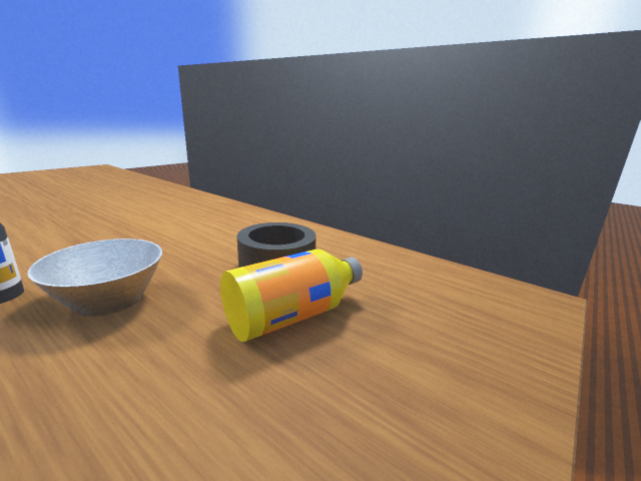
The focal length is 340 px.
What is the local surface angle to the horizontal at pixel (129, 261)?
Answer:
60 degrees
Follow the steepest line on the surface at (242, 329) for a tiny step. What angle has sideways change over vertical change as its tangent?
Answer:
0 degrees
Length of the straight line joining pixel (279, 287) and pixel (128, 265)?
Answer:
22.5 centimeters
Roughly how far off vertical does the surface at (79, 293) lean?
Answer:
25 degrees
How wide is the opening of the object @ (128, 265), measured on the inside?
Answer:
11.7 centimeters
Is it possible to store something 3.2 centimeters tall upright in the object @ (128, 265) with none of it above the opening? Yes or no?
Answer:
Yes
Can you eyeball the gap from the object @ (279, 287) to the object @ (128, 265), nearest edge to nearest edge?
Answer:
8.1 centimeters
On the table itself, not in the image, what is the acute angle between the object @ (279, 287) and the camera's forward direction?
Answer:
53 degrees
